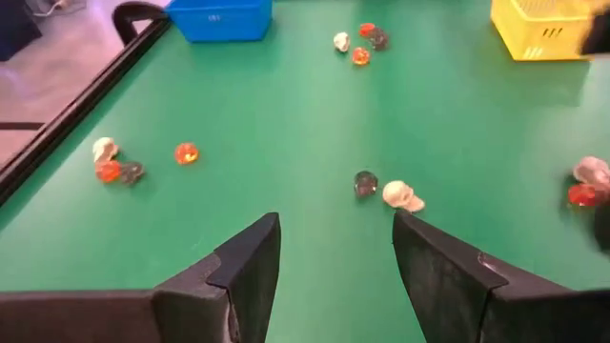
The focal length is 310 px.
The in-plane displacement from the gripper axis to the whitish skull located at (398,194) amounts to 6.4 centimetres right and 4.7 centimetres down.
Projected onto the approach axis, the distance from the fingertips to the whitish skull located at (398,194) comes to 13.6 centimetres.
